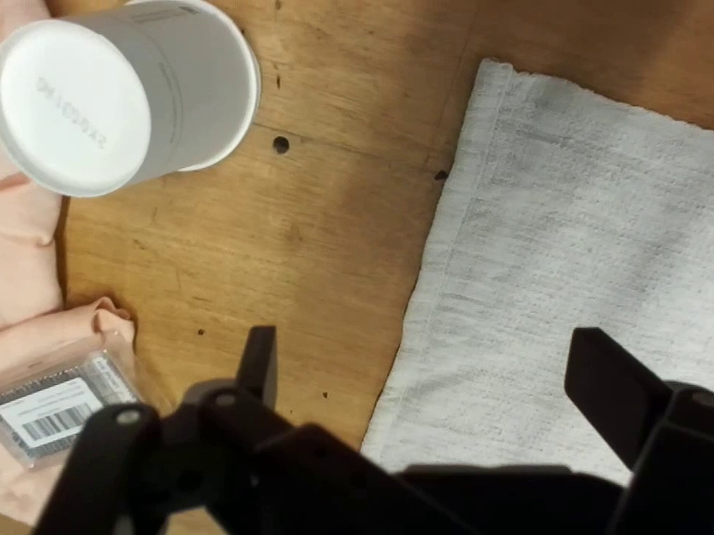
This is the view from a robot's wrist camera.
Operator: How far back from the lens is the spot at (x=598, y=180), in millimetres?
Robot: about 304 mm
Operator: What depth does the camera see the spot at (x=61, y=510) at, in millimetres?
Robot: about 80 mm
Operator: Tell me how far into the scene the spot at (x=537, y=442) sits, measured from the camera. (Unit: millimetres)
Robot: about 373 mm
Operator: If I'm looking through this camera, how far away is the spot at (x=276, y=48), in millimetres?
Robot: about 285 mm
